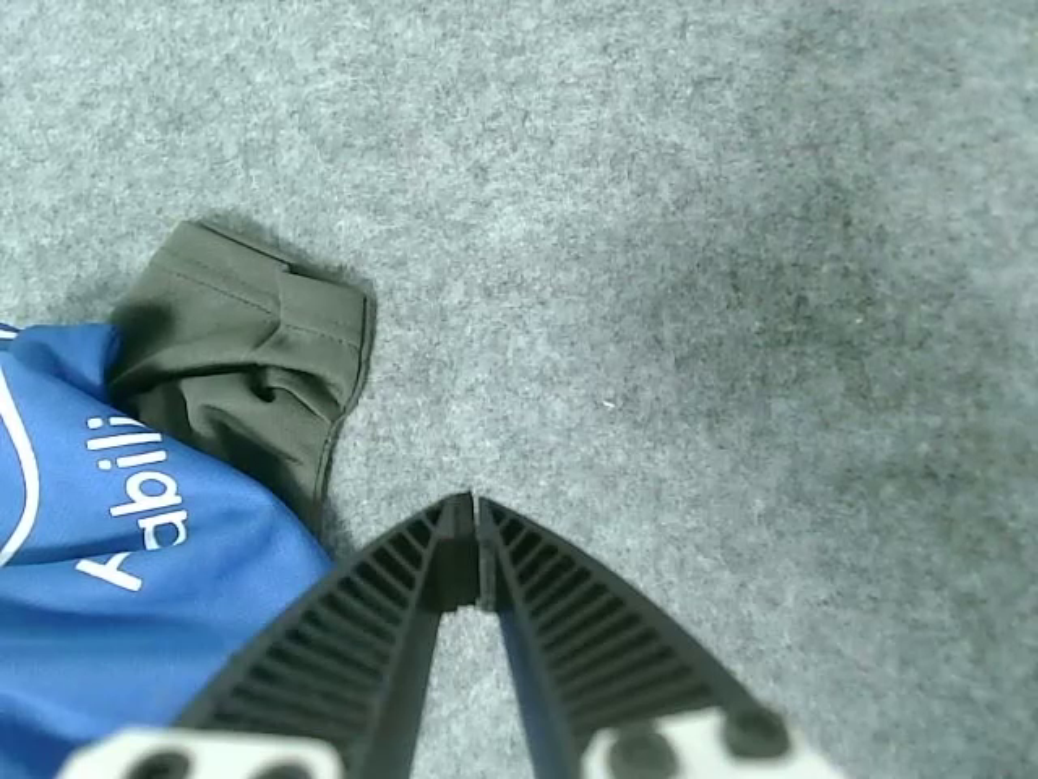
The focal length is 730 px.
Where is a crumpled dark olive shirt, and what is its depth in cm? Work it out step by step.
Location: (244, 349)
Opposite edges: (138, 280), (346, 415)
Size in the image = √((346 - 138)² + (415 - 280)²) = 248 px
True size ≈ 8.3 cm
Depth = focal length · true size / size in the image = 730 · 8.3 / 248 = 24.4 cm
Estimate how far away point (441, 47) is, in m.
0.237
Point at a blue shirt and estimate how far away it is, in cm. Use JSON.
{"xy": [112, 568], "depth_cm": 20.1}
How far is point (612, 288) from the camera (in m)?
0.222
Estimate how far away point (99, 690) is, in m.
0.193
